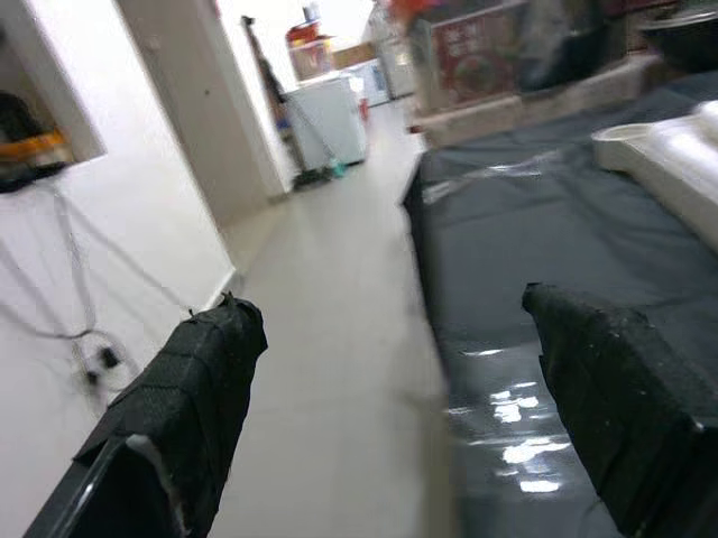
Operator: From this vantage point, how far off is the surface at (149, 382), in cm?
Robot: The camera is 7.0 centimeters from the surface at (149, 382).
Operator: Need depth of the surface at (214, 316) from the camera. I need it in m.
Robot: Its depth is about 0.089 meters.
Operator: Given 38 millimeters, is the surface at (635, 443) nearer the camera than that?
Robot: no
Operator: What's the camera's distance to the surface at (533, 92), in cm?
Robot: It's roughly 100.8 centimeters from the lens.
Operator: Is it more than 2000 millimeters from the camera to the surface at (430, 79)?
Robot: no
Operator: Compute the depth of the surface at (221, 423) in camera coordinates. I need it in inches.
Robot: I'd estimate 3.1 inches.
